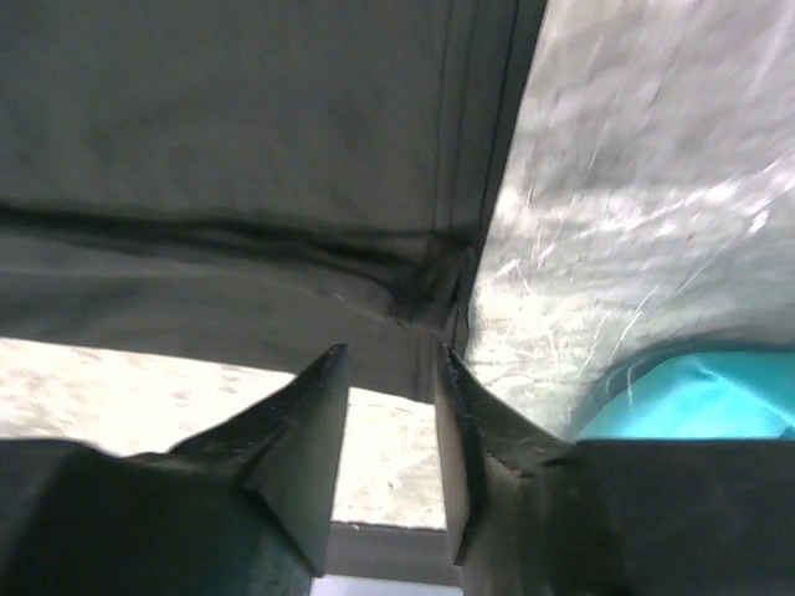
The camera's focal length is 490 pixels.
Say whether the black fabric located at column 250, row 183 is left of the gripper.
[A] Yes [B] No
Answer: [A]
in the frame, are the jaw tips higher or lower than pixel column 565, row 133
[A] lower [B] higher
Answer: [A]
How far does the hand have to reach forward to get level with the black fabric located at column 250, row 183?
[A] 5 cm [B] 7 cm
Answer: [B]
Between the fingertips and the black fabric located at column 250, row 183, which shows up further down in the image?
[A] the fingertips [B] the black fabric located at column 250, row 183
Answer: [A]
